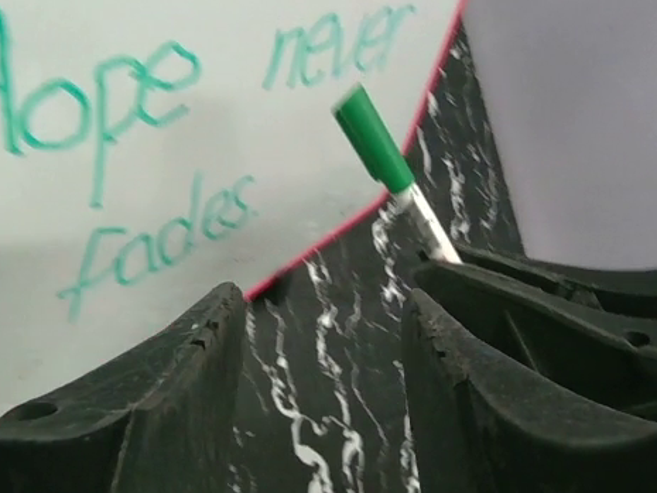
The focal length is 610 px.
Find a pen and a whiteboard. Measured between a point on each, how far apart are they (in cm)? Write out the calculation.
Pen: at (355, 113), depth: about 21.1 cm
Whiteboard: at (51, 61), depth: about 18.8 cm
Gap across the image: about 9.6 cm
Depth gap = 21.1 - 18.8 = 2.3 cm
Total distance = sqrt(gap across the image^2 + depth gap^2) = sqrt(9.6^2 + 2.3^2) = 9.9 cm
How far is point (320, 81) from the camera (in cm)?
32.8
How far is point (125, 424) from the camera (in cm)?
7.0
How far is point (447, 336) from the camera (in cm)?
10.9
